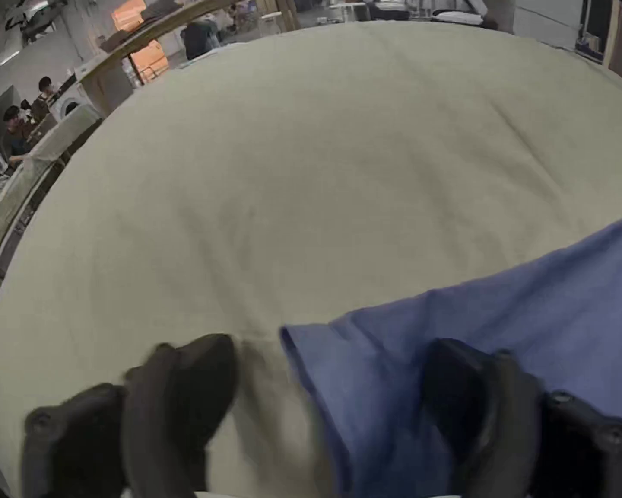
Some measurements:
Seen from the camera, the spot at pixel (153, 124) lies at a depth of 32.5 centimetres.
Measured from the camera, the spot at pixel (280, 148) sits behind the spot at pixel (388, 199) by 5.0 centimetres.
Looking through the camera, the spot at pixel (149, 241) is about 16.8 centimetres away.
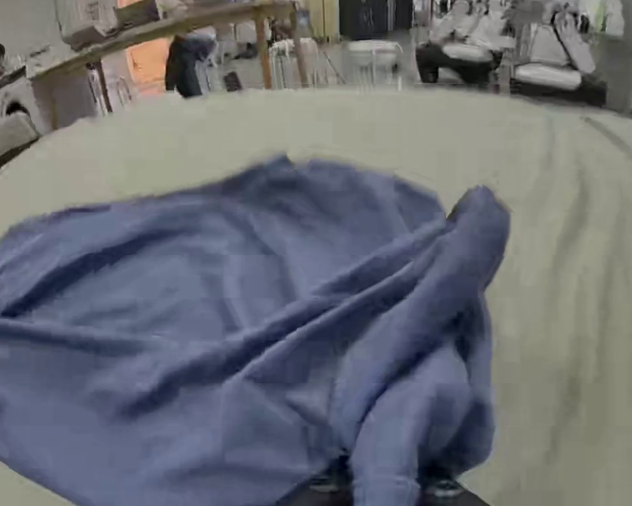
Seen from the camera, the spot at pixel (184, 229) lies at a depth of 34.2 centimetres.
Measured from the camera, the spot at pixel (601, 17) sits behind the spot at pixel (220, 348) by 184.9 centimetres.
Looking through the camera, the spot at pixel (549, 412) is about 17.2 centimetres away.
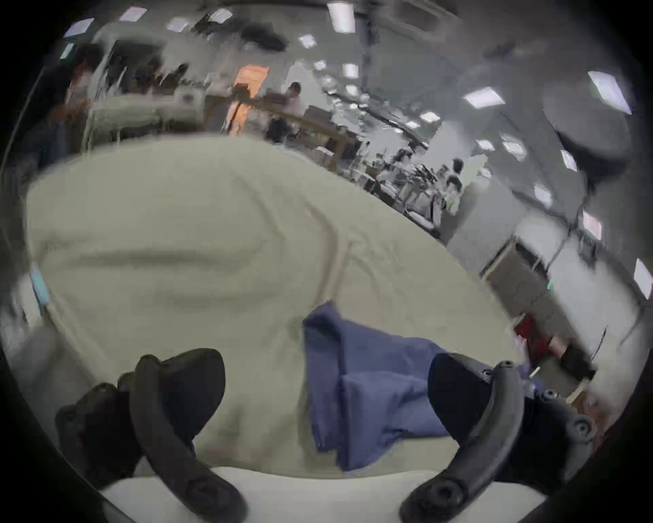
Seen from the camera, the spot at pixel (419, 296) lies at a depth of 38.0 centimetres.
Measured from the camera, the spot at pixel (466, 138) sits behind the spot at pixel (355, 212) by 337.3 centimetres.
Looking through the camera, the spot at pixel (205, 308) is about 14.8 centimetres away.
